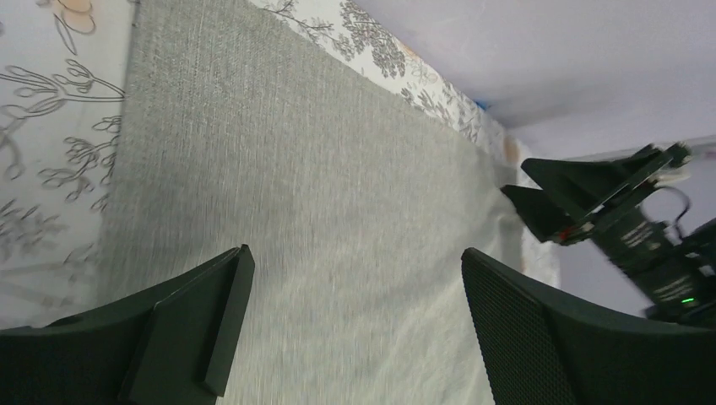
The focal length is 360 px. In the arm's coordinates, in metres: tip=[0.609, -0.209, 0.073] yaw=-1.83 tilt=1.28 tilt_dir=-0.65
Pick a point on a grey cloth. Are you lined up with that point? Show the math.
Grey cloth: pixel (279, 159)
Going straight down, the gripper lands at: (273, 257)
Offset right in the image ≈ 0.000 m
Offset up in the image ≈ 0.051 m
Image right, in the arm's axes = (cos(yaw), sin(yaw)) = (cos(-1.83), sin(-1.83)) = (-0.256, -0.967)
Image up, in the arm's axes = (-sin(yaw), cos(yaw)) = (0.967, -0.256)
Move = offset right · image right + offset up · image up = 0.000 · (-0.256, -0.967) + 0.051 · (0.967, -0.256) = (0.049, -0.013) m
Target = tip + move = (0.609, -0.209) + (0.049, -0.013) = (0.658, -0.222) m
Length of the move = √(0.049² + (-0.013)²) = 0.051 m
Lined up (within 0.02 m)? 0.051 ≥ 0.02, so no
